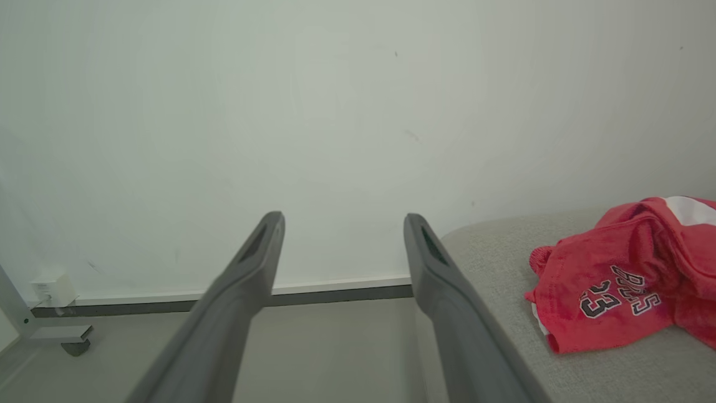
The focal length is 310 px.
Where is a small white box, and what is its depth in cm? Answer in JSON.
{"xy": [51, 286], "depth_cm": 81.3}
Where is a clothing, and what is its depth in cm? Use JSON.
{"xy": [644, 274], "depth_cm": 23.1}
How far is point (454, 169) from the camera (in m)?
0.664
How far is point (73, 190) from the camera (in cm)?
73.7
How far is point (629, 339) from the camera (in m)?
0.228
